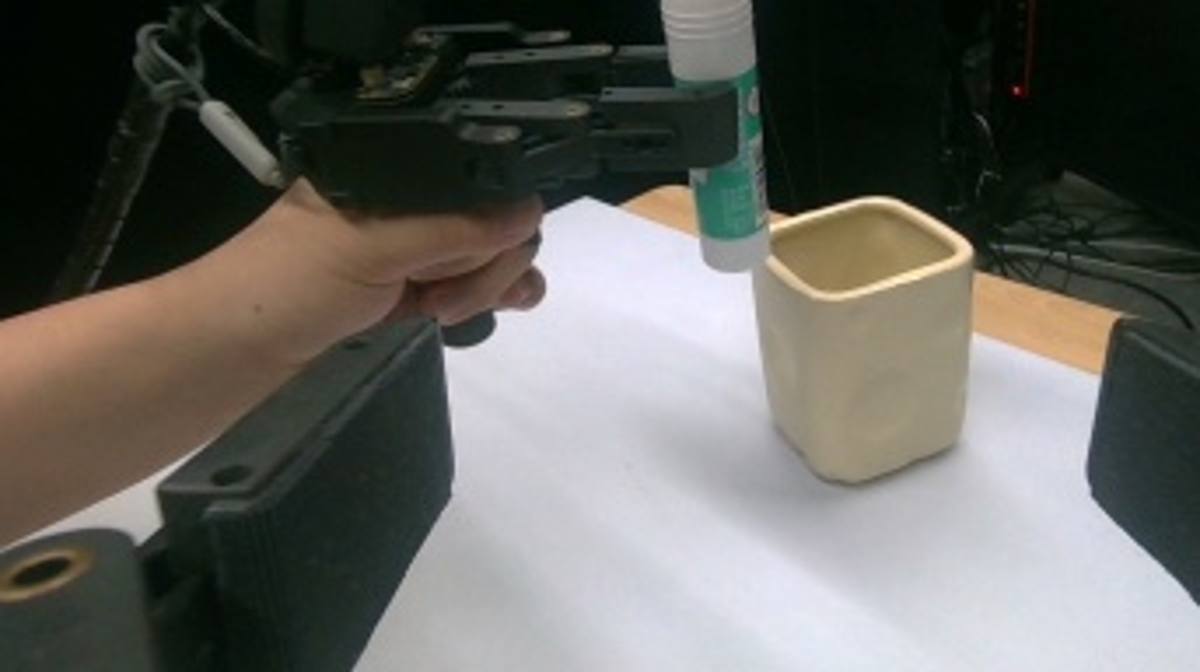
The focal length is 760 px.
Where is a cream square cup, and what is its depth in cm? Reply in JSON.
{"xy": [830, 362], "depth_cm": 31.6}
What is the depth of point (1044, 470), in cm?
35.1
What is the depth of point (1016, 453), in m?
0.364
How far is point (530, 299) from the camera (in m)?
0.301
